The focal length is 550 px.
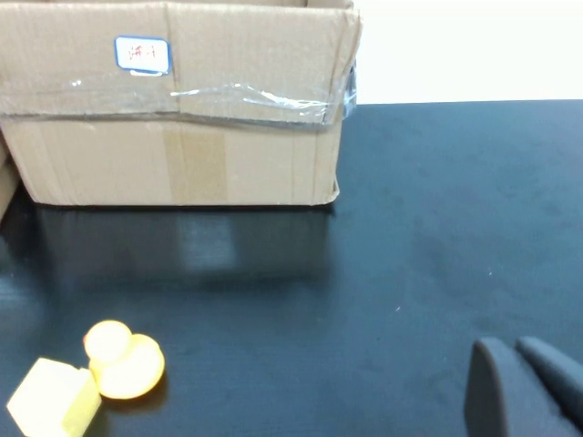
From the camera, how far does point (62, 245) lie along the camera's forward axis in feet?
1.558

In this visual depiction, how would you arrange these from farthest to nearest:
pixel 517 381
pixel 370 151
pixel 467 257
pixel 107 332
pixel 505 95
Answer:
1. pixel 505 95
2. pixel 370 151
3. pixel 467 257
4. pixel 107 332
5. pixel 517 381

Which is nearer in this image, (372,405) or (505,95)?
(372,405)

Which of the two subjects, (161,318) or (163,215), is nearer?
(161,318)

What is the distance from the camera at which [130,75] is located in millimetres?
414

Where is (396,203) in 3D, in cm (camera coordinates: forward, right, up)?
(53.2, 10.3, 2.6)

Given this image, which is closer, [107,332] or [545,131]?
[107,332]

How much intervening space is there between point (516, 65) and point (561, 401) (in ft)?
2.205

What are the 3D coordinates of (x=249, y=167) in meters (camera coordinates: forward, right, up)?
(0.482, -0.036, 0.055)

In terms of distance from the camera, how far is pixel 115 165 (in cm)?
47.7

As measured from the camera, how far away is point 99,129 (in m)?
0.451

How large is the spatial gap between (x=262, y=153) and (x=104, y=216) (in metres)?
0.157

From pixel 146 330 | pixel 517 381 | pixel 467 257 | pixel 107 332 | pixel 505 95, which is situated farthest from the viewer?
pixel 505 95

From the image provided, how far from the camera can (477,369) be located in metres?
0.112

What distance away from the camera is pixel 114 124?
44.6 centimetres

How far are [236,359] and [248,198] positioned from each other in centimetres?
16.5

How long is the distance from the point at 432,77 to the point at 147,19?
0.404 m

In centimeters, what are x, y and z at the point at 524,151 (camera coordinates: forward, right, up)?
(60.3, 25.4, 8.6)

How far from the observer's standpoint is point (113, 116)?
0.440 metres

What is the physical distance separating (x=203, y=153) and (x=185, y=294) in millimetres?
120

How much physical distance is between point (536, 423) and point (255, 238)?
0.413 metres

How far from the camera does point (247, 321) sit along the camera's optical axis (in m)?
0.422

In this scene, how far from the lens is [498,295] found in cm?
44.9
